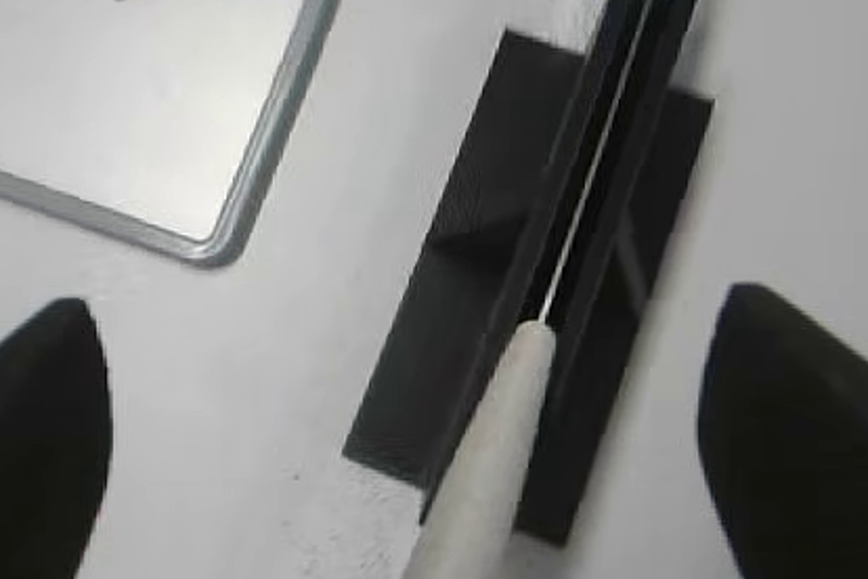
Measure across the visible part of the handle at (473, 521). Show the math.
Physical span ≈ 1.6 cm
Endpoints: (433, 506), (507, 535)
Span in pixels = √((507 - 433)² + (535 - 506)²) = 79 px
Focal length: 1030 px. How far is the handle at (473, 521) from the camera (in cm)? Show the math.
Distance from the camera = focal length · physical span / span in pixels = 1030 · 1.6 / 79 = 20.9 cm
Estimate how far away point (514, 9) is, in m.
0.37
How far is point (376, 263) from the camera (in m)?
0.36
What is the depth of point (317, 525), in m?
0.34
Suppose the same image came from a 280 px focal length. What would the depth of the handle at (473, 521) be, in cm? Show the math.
Distance from the camera = focal length · physical span / span in pixels = 280 · 1.6 / 79 = 5.7 cm
